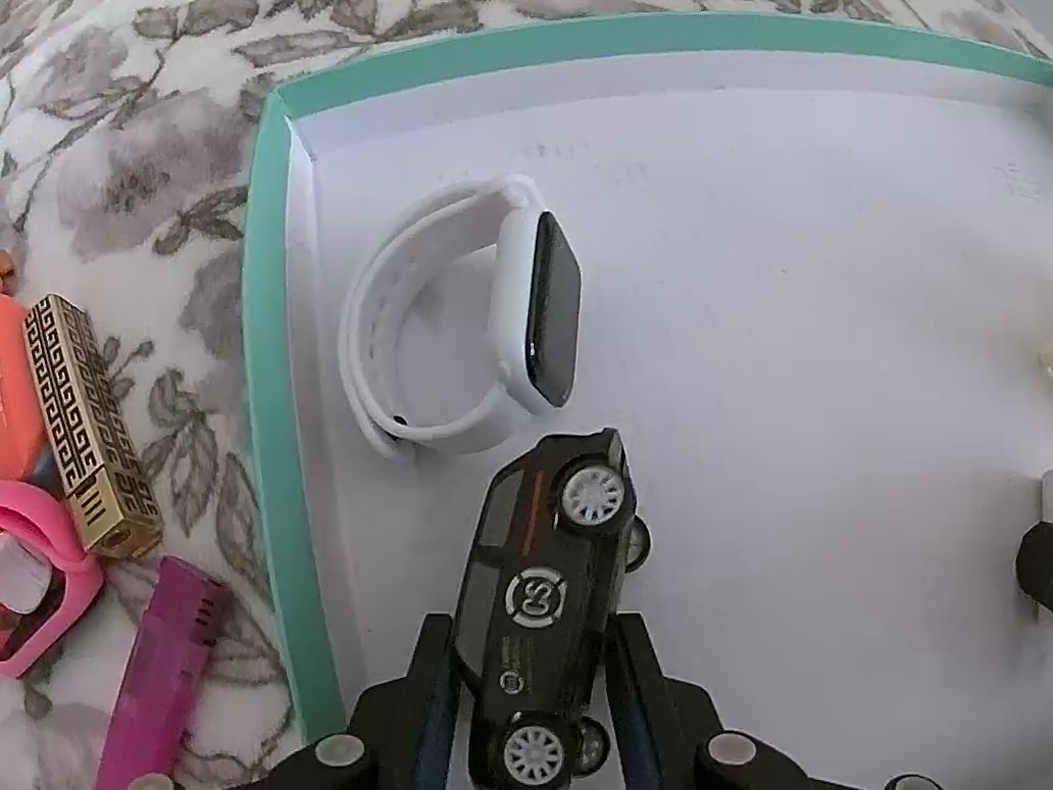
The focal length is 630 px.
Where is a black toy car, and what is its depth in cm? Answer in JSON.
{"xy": [556, 538], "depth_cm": 10.8}
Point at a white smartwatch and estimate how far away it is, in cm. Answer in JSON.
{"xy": [459, 220], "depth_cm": 12.9}
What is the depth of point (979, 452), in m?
0.14
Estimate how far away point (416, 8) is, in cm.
18.1
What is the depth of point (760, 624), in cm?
13.2
